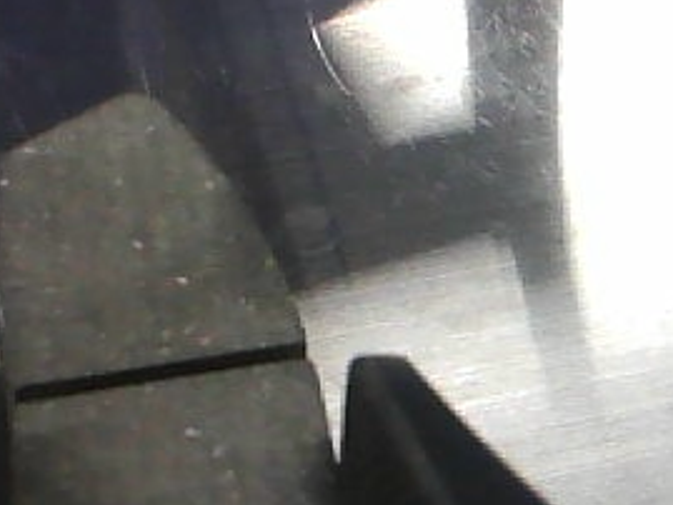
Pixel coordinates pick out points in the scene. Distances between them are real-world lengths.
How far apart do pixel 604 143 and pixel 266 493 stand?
0.207 m

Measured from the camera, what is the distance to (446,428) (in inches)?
3.98

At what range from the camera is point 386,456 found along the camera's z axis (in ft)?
0.327

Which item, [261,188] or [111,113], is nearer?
[111,113]

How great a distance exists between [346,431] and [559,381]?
0.166m

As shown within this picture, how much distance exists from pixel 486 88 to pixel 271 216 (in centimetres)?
6.3

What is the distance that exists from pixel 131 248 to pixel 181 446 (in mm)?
33

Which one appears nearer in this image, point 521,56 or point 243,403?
point 243,403

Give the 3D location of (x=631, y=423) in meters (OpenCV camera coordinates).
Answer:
(0.060, 0.035, 0.270)

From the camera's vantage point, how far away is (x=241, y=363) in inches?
4.55

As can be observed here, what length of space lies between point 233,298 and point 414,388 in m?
0.021

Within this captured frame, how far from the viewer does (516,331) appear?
10.81 inches

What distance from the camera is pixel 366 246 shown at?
278 millimetres

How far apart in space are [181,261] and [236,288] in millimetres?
13

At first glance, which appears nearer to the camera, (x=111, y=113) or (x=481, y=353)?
(x=111, y=113)

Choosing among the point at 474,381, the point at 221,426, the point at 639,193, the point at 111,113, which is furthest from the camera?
the point at 639,193

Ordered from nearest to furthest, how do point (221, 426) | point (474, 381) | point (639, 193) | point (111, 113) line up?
point (221, 426) < point (111, 113) < point (474, 381) < point (639, 193)

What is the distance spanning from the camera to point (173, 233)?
0.457 ft

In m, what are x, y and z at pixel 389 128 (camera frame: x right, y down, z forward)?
(0.012, -0.029, 0.294)

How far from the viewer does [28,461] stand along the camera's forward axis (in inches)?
4.34

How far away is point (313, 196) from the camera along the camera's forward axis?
0.283m

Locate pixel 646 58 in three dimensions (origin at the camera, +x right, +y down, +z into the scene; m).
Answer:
(0.075, -0.048, 0.310)

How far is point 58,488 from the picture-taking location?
109 millimetres
